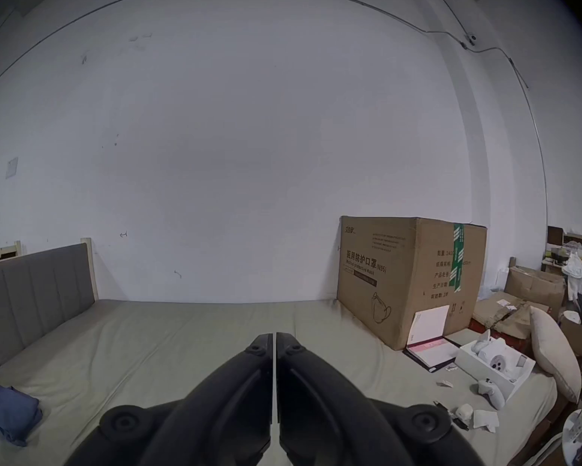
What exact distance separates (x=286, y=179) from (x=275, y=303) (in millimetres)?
686

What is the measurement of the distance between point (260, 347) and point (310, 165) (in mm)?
1174

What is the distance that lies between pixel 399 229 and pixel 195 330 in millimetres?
907

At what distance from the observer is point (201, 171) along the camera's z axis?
104.3 centimetres

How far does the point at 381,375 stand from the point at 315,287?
2.379 ft

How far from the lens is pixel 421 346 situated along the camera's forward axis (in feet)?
2.150

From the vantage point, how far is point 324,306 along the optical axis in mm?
1117

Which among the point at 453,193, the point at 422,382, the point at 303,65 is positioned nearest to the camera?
the point at 422,382

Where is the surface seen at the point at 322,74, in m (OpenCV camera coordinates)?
(0.224, -1.024, 1.137)

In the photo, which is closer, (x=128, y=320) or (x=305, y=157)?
(x=128, y=320)

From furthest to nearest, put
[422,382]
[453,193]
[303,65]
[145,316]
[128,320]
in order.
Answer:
[453,193], [303,65], [145,316], [128,320], [422,382]

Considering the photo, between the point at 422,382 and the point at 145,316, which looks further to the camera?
the point at 145,316

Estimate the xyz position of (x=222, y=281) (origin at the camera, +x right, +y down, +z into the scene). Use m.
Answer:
(-0.373, 0.266, 1.102)

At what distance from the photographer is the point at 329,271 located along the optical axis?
1.244m

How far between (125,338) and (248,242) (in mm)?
767

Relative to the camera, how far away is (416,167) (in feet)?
4.326

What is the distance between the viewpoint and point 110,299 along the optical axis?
936mm

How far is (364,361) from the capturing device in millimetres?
610

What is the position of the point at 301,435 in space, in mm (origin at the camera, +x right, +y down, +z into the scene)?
(7, 86, 63)

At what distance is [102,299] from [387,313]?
1.547 m

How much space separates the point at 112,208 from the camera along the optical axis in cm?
92.8

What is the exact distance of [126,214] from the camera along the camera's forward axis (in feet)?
3.131

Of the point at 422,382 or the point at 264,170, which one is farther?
the point at 264,170
